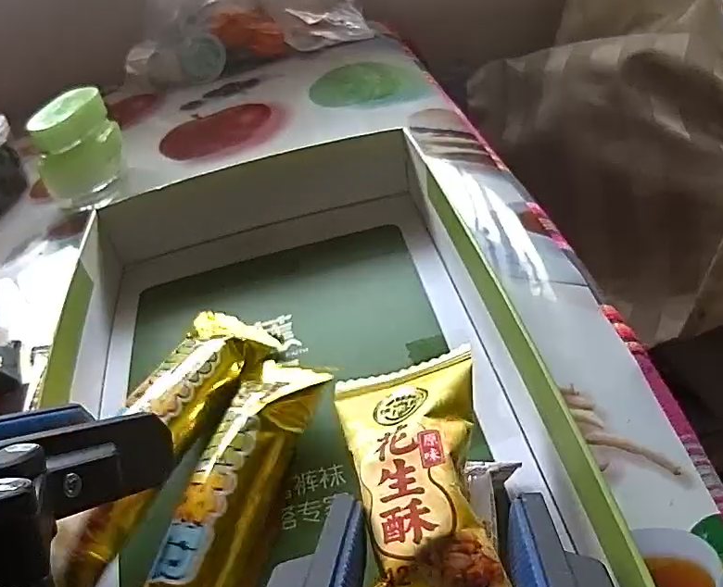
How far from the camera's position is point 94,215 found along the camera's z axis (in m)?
0.237

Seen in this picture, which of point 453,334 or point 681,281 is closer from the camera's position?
point 453,334

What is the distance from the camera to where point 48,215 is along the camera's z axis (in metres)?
0.341

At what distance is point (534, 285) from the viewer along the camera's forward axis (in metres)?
0.214

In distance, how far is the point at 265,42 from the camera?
1.551 feet

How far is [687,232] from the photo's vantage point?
0.455m

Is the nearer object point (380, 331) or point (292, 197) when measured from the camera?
point (380, 331)

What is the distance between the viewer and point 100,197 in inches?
13.27

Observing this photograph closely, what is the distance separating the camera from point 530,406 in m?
0.164

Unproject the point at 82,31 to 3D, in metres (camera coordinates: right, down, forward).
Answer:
(-0.316, -0.298, 0.536)

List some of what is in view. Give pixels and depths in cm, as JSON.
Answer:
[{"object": "long gold bar", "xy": [207, 380], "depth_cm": 17.2}, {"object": "peanut-crisp packet", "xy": [425, 512], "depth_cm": 10.4}]

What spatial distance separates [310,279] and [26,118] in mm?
523

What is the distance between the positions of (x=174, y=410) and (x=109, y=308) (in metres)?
0.093

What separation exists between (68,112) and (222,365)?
23.1cm

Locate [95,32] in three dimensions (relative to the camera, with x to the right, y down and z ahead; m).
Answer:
(-0.302, -0.296, 0.540)

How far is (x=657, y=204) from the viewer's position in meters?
0.471

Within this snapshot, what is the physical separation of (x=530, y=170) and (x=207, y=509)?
0.510m

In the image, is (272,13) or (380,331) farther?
(272,13)
